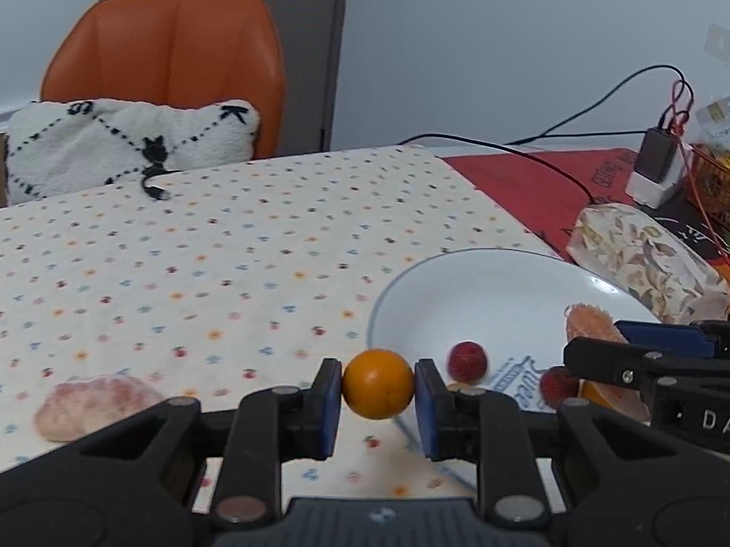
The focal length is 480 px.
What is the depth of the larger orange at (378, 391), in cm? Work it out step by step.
Physical size ≈ 2.3 cm
Edge pixels: (378, 348), (378, 419)
Apparent size = 419 − 348 = 71 px
Depth = focal length × physical size ÷ apparent size = 480 × 2.3 ÷ 71 = 15.5 cm
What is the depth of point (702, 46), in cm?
61.4
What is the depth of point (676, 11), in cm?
63.3
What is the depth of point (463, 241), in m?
0.409
